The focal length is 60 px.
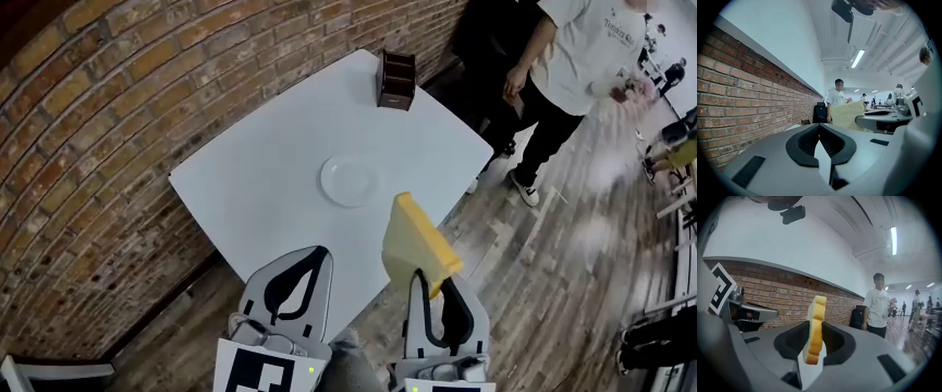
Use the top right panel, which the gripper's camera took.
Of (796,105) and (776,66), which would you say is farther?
(796,105)

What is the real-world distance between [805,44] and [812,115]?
165.1cm

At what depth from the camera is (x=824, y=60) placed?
2.017m

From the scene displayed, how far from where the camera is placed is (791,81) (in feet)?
2.277

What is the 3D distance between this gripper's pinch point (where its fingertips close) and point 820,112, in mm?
1744

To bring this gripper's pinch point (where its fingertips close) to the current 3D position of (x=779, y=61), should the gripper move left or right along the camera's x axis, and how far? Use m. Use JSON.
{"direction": "left", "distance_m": 0.315}

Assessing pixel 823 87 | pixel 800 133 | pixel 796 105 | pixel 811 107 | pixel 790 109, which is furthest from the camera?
pixel 823 87

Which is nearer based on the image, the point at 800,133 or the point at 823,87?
the point at 800,133

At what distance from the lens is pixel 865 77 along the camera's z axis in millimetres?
3164

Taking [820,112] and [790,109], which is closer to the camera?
[790,109]

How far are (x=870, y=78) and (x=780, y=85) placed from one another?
4.850m

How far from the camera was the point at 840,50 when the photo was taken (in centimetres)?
187.3

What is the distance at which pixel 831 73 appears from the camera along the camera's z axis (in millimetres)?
3443

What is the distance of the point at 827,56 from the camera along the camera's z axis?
7.409 feet

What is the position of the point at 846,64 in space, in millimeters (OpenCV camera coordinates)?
(1300, -1594, 2387)

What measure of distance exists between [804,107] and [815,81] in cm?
64.5

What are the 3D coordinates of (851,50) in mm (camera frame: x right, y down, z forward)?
(1306, -1899, 1780)

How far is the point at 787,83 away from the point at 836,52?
2.469m

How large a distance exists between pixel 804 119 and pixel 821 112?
2.433ft

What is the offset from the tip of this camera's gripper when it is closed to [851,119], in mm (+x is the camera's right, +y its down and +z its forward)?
(83, 11, 38)

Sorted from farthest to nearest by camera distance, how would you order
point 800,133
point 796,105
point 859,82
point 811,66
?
point 859,82 → point 811,66 → point 796,105 → point 800,133

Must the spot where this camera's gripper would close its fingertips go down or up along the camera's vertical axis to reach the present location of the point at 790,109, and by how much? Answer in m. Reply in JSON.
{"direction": "down", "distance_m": 0.111}

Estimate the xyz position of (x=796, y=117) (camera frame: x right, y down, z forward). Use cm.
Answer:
(-36.2, 32.3, 84.3)

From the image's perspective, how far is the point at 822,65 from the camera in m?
2.343

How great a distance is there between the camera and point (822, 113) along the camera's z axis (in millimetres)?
1819

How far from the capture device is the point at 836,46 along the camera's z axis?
172.5cm

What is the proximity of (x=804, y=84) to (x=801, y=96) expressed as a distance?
0.229 metres
